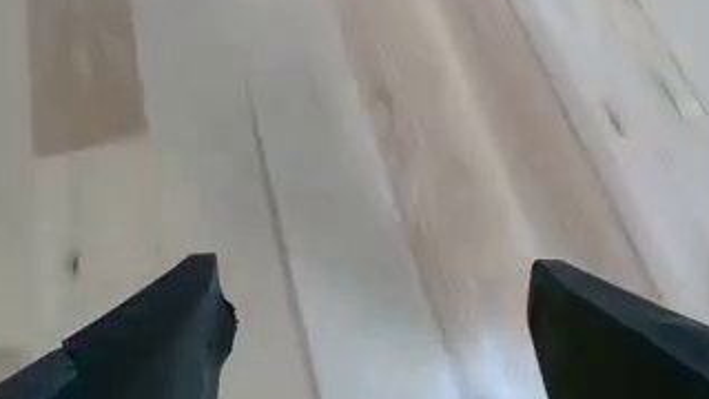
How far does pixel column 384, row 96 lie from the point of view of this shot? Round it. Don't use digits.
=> Twenty-nine centimetres
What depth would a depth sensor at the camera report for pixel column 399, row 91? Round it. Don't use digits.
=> Thirty centimetres
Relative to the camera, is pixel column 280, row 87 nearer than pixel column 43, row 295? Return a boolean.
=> False
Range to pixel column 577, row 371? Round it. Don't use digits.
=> Nine centimetres
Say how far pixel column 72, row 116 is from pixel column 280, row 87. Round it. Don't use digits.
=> Nine centimetres
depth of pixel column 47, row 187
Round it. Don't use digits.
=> Twenty-seven centimetres
